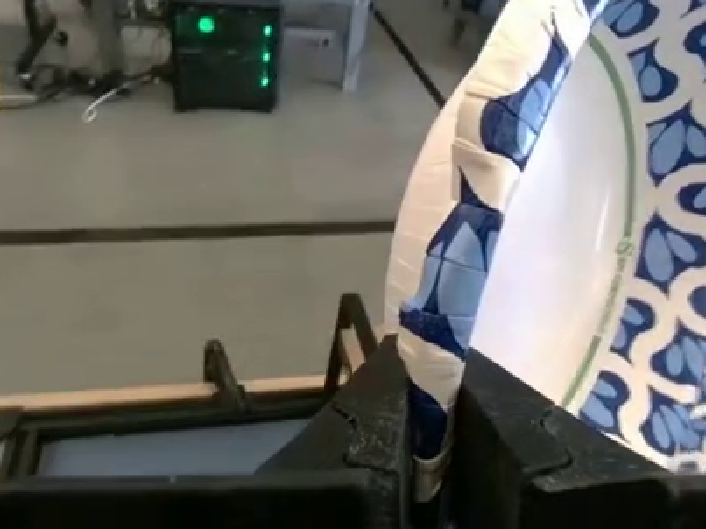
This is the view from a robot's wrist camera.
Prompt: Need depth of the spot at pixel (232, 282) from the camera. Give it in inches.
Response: ~62.2 inches

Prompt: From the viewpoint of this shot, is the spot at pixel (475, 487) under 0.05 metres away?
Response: no

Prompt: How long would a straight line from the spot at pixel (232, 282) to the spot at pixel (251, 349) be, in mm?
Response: ~245 millimetres

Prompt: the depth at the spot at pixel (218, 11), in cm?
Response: ~208.5 centimetres

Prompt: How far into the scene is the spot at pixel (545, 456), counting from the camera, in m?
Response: ~0.061 metres

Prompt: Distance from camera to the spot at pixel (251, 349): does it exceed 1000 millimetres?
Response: yes

